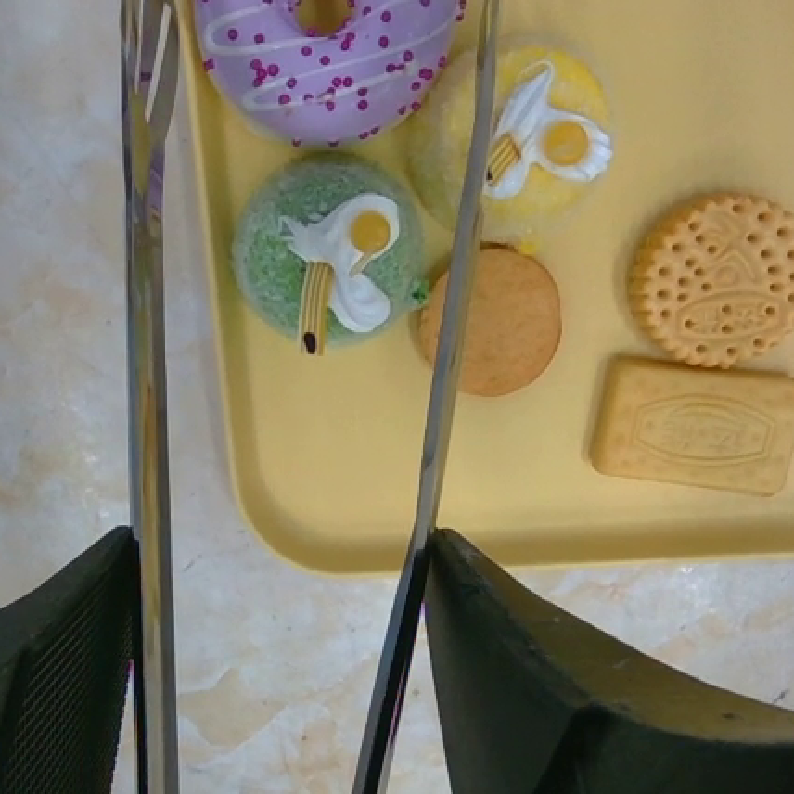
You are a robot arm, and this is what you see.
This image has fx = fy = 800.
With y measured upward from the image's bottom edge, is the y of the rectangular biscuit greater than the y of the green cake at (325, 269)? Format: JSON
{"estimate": "no"}
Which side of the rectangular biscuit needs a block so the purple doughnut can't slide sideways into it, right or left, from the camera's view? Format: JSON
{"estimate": "left"}
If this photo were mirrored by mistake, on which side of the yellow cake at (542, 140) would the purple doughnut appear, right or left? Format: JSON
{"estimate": "right"}
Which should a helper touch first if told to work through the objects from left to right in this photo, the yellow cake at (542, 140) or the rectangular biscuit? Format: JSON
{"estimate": "the yellow cake"}
